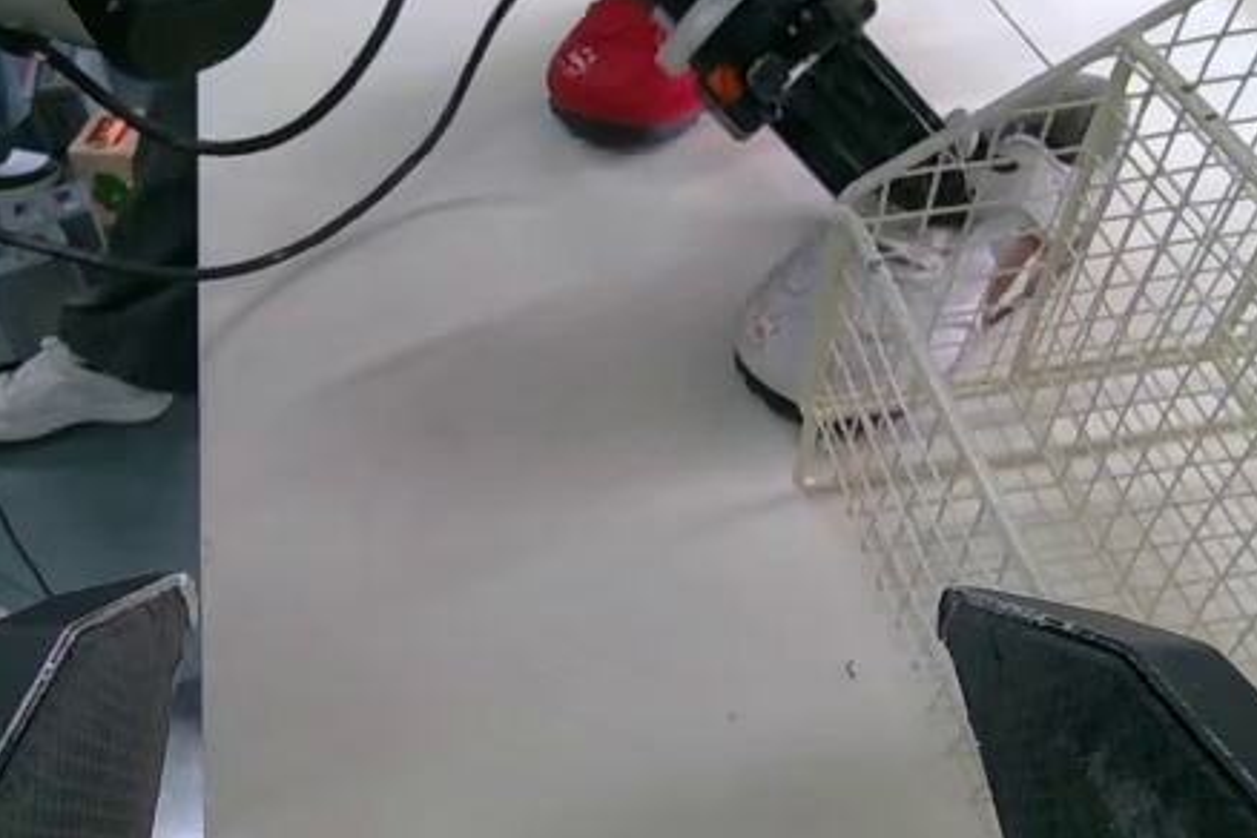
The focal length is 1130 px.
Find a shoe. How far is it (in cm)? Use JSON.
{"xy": [50, 394], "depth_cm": 140.9}
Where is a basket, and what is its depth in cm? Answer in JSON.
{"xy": [1155, 431], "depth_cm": 37.2}
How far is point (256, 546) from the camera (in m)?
0.38
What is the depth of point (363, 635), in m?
0.35
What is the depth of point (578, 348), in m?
0.42
